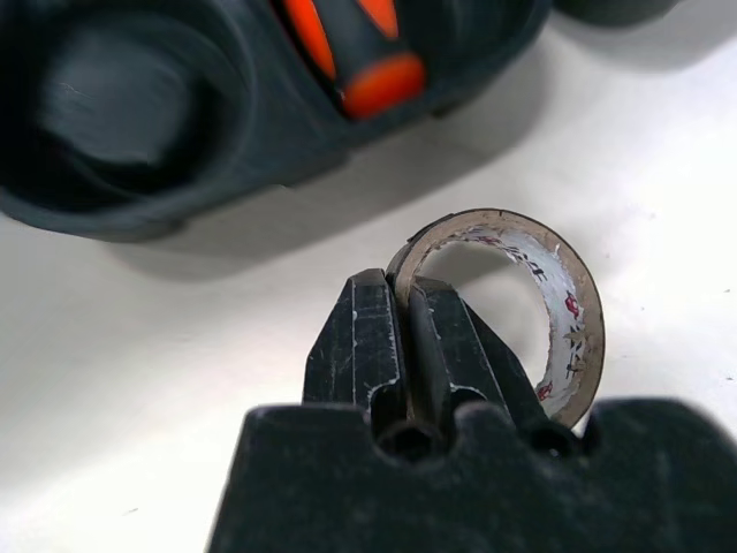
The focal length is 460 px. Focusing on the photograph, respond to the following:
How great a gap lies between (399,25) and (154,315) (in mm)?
99

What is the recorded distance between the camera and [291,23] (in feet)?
0.384

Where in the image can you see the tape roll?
(541, 301)

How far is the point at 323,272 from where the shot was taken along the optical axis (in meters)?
0.123

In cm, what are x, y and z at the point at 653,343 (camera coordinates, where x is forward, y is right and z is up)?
(12.7, 8.1, -2.0)

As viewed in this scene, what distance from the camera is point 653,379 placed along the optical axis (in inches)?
4.94

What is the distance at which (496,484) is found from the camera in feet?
0.169

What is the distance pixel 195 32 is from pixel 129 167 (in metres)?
0.039

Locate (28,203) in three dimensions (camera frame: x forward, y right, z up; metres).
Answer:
(0.101, -0.074, 0.016)

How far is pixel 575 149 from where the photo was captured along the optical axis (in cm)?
13.1

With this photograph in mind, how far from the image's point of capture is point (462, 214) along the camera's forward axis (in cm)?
11.5

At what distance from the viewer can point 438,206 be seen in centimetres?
12.7

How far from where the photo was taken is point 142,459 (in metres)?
0.117

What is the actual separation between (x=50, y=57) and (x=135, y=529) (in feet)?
0.396

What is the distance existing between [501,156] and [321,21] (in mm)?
60
